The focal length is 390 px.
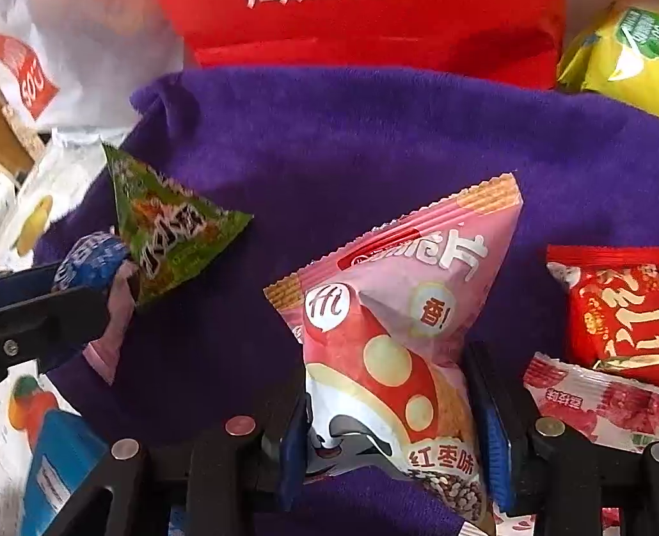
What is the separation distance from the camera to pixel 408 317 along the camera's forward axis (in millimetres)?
87

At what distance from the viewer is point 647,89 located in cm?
12.3

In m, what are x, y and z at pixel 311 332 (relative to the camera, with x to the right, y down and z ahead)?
(-0.004, 0.015, 0.089)

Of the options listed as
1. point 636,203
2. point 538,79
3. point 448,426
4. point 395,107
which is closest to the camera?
point 448,426

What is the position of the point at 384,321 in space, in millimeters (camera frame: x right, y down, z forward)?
(12, 12, 86)

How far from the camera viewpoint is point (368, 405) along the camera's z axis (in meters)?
0.07

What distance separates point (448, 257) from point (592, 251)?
0.267 feet

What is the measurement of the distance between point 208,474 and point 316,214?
14.0cm

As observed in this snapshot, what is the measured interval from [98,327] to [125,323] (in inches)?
2.66

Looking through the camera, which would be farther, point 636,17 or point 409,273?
point 636,17

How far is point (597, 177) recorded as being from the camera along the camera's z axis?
141mm

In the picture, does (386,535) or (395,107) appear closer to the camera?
(386,535)

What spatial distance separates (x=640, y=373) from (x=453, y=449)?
0.243 ft

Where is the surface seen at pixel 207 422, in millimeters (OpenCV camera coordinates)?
(-56, 68, 160)

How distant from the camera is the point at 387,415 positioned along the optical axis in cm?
7.3

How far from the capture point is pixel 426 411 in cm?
7.5

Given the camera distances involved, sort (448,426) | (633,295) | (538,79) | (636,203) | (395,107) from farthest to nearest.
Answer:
(395,107) > (538,79) > (636,203) > (633,295) > (448,426)

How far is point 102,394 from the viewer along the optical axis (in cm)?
16.6

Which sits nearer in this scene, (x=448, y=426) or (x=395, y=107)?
(x=448, y=426)

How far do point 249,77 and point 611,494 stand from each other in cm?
25.0

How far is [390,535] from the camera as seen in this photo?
117mm

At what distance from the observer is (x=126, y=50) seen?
22.5 cm

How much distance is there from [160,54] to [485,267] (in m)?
0.27
